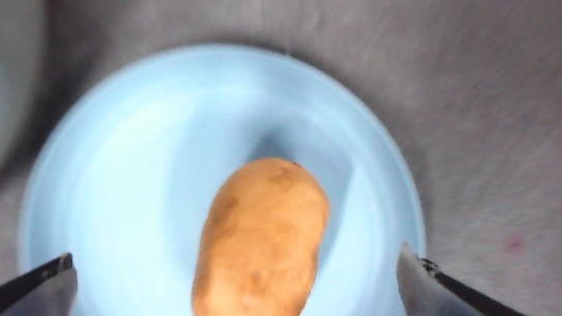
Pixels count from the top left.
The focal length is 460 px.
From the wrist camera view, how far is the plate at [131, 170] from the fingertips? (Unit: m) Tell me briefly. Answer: Close to 0.135 m.
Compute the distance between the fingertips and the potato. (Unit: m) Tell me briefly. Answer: roughly 0.068 m
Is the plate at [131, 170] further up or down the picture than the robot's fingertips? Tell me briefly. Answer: The plate at [131, 170] is further up in the picture.
